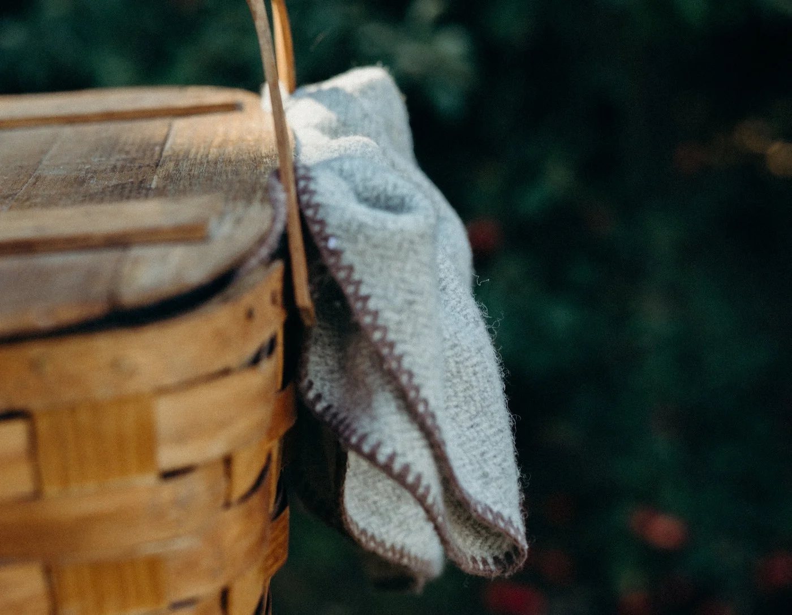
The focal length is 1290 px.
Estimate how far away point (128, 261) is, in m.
0.710
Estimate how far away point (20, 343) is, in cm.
66.4
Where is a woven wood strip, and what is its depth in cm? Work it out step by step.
Location: (219, 414)
Edge pixels: (158, 448), (279, 381)
Apparent size = sqrt((279 - 158)**2 + (448 - 381)**2) = 138 px
True size ~ 7.6 cm
Depth = focal length * true size / apparent size = 1290 * 7.6 / 138 = 71.0 cm
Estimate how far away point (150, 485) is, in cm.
70.3
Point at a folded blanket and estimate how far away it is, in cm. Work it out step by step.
Location: (397, 345)
Edge pixels: (342, 76), (441, 567)
Apparent size = sqrt((441 - 342)**2 + (567 - 76)**2) = 501 px
True size ~ 31.4 cm
Depth = focal length * true size / apparent size = 1290 * 31.4 / 501 = 80.9 cm
